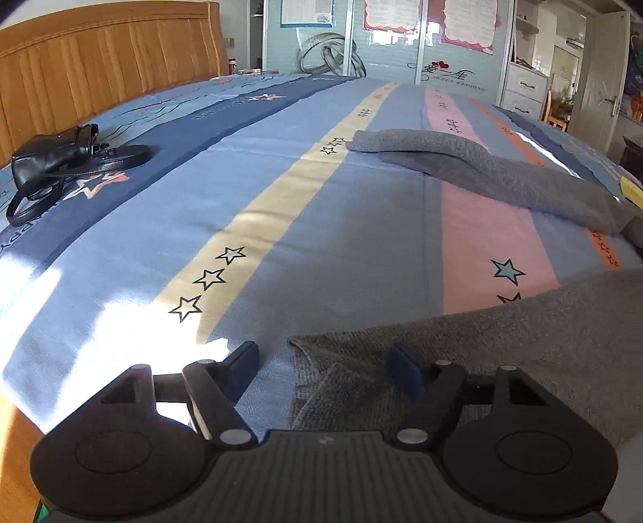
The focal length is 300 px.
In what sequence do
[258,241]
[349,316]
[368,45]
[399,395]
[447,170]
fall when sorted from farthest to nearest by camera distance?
[368,45], [447,170], [258,241], [349,316], [399,395]

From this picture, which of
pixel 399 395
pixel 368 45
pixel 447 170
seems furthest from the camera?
pixel 368 45

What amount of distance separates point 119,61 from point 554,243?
1.454m

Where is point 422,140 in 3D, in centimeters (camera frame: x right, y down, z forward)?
(12.5, -17.8, 34.4)

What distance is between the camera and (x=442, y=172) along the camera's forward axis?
13.91 inches

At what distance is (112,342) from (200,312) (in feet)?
0.224

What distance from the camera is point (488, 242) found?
0.858 ft

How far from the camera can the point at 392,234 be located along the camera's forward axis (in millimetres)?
263

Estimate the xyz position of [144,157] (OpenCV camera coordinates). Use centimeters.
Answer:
(-29.5, -19.8, 39.8)

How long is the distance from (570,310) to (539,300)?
33mm

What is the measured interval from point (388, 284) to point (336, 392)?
101mm

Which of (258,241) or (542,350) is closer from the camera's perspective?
(542,350)

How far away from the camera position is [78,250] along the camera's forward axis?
0.232 meters

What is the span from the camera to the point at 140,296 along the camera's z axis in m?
0.194

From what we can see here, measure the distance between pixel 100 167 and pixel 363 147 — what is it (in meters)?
0.417

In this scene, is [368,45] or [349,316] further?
[368,45]

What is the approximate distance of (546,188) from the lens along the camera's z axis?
1.148 ft

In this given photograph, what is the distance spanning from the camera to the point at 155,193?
31.9cm

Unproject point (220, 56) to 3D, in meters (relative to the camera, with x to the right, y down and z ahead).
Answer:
(-0.628, -1.331, 1.359)

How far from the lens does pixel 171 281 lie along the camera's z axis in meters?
0.208

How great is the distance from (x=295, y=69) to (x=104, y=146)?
7.385 ft

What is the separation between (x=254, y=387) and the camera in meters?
0.151

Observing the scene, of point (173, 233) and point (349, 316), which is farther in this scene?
point (173, 233)
